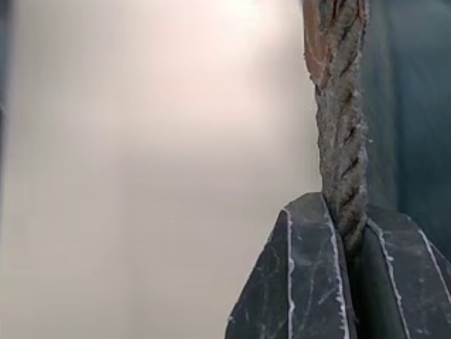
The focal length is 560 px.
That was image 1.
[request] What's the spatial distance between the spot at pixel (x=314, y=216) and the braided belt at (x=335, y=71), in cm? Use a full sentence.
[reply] A straight line from the spot at pixel (x=314, y=216) to the braided belt at (x=335, y=71) would be 2.2 centimetres long.
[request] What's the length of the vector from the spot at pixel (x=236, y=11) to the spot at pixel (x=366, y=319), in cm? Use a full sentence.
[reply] The 3D distance between the spot at pixel (x=236, y=11) and the spot at pixel (x=366, y=319) comes to 20.0 centimetres.
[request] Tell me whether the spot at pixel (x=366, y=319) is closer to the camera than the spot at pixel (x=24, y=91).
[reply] yes
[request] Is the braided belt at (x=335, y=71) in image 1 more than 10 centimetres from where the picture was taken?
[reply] no
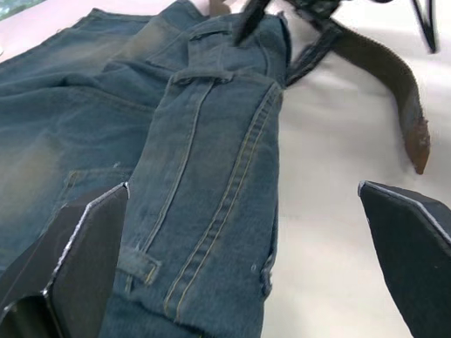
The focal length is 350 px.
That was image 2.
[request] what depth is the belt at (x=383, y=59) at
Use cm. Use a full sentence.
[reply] From the look of it, the belt at (x=383, y=59) is 33.6 centimetres from the camera.
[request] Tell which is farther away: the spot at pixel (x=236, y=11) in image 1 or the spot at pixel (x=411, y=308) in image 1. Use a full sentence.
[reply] Comparing the spot at pixel (x=411, y=308) in image 1 and the spot at pixel (x=236, y=11) in image 1, the more distant object is the spot at pixel (x=236, y=11) in image 1.
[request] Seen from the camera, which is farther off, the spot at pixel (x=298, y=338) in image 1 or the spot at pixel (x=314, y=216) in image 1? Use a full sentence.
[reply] Between the spot at pixel (x=298, y=338) in image 1 and the spot at pixel (x=314, y=216) in image 1, the more distant from the lens is the spot at pixel (x=314, y=216) in image 1.
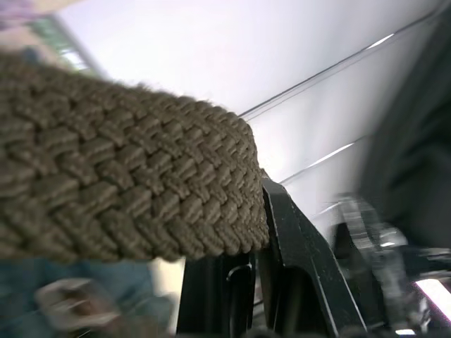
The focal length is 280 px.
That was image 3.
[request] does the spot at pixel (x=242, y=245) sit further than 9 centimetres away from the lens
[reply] no
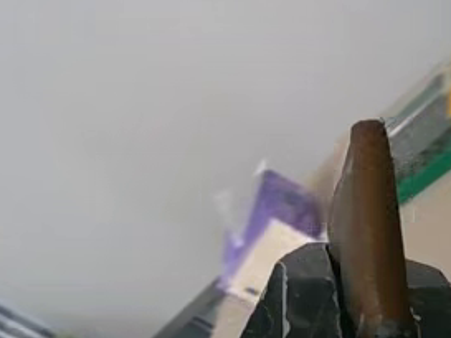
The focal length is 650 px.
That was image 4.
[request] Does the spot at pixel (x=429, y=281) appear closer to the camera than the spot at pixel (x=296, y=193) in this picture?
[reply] yes
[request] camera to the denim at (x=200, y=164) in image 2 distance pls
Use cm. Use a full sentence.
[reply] From where the picture was taken, the denim at (x=200, y=164) in image 2 is about 23.8 centimetres away.
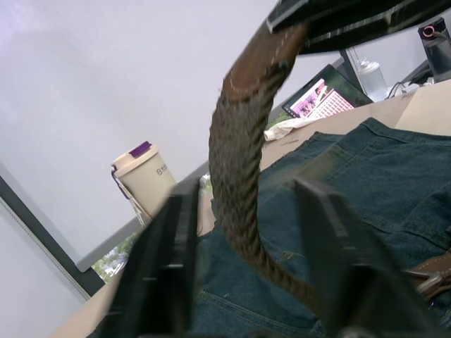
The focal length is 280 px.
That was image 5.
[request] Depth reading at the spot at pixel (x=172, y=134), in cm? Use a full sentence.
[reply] The spot at pixel (x=172, y=134) has a depth from the camera of 85.0 centimetres.
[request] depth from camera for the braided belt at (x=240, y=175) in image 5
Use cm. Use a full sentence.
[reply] The z-distance from the camera to the braided belt at (x=240, y=175) in image 5 is 10.3 centimetres.
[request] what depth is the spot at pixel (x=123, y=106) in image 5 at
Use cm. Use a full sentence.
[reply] The spot at pixel (x=123, y=106) in image 5 lies at roughly 79.3 centimetres from the camera.
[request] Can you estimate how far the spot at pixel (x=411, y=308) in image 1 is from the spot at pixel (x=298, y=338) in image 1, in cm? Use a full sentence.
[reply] A straight line from the spot at pixel (x=298, y=338) in image 1 to the spot at pixel (x=411, y=308) in image 1 would be 1.4 centimetres long.
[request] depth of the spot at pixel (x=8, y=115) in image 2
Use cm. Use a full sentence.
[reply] From the look of it, the spot at pixel (x=8, y=115) in image 2 is 34.6 centimetres from the camera.
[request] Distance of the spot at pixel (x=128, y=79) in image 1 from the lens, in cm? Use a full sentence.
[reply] Looking through the camera, the spot at pixel (x=128, y=79) in image 1 is about 24.0 centimetres away.
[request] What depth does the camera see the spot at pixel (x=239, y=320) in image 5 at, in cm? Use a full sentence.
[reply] The camera sees the spot at pixel (x=239, y=320) in image 5 at a depth of 26.2 centimetres.
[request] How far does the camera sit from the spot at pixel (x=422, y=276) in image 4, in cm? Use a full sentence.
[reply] The spot at pixel (x=422, y=276) in image 4 has a depth from the camera of 8.1 centimetres.
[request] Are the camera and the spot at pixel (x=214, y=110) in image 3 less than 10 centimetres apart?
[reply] yes
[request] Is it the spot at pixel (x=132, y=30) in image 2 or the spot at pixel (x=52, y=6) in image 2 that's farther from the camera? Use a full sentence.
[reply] Of the pair the spot at pixel (x=132, y=30) in image 2 and the spot at pixel (x=52, y=6) in image 2, the one farther out is the spot at pixel (x=52, y=6) in image 2.
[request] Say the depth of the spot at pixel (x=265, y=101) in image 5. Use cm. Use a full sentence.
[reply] The spot at pixel (x=265, y=101) in image 5 lies at roughly 9.9 centimetres from the camera.
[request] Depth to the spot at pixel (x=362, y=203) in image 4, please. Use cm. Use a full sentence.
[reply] The estimated depth of the spot at pixel (x=362, y=203) in image 4 from the camera is 7.4 centimetres.
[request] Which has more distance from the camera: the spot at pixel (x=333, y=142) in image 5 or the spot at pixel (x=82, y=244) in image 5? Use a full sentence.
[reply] Of the spot at pixel (x=82, y=244) in image 5 and the spot at pixel (x=333, y=142) in image 5, the more remote from the camera is the spot at pixel (x=82, y=244) in image 5.
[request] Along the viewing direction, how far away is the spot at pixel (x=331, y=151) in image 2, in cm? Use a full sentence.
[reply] The range from the camera to the spot at pixel (x=331, y=151) in image 2 is 27.8 centimetres.
